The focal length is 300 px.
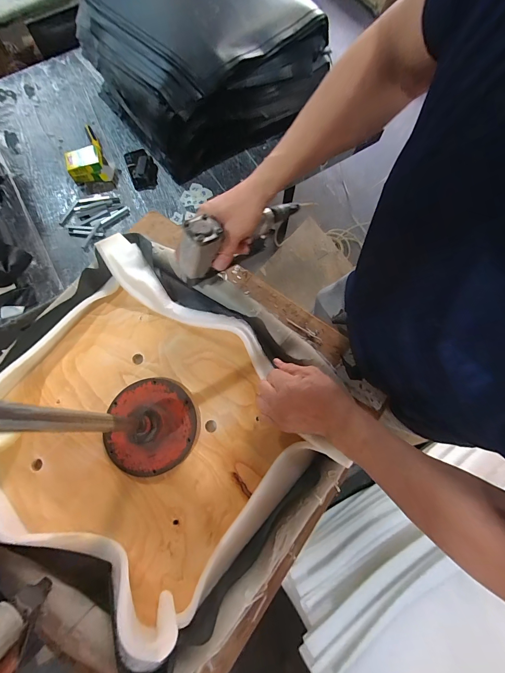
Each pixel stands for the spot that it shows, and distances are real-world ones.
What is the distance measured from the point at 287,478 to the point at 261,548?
96mm

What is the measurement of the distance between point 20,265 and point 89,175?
0.399 meters

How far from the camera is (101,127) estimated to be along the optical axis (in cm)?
107.9

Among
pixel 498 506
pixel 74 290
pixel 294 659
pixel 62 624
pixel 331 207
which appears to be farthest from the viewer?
pixel 331 207

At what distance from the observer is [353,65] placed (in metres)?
0.338

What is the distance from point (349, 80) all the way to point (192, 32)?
80.8 cm

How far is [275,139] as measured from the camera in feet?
3.601

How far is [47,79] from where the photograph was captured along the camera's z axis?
3.816 feet

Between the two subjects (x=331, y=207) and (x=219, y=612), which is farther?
(x=331, y=207)

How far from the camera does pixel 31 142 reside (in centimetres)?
108.5

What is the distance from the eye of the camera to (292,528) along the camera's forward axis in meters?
0.448

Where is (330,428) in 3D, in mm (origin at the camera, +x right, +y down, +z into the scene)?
(102, 122, 419)

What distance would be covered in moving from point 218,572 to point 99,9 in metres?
1.444

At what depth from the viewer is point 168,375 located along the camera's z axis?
516 mm

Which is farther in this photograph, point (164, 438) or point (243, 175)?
point (243, 175)

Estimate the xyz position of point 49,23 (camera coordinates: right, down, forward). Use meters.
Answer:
(-0.863, -1.331, 1.194)

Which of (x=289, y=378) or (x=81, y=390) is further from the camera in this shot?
(x=81, y=390)

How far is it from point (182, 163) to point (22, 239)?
584mm

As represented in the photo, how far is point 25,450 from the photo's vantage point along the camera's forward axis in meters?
0.465

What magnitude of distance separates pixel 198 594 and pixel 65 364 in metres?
0.399

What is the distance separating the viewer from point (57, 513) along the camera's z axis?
1.432ft

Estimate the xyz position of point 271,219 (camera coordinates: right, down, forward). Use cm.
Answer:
(3.1, -20.0, 50.8)

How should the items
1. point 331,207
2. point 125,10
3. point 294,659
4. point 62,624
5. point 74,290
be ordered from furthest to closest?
1. point 331,207
2. point 294,659
3. point 125,10
4. point 74,290
5. point 62,624
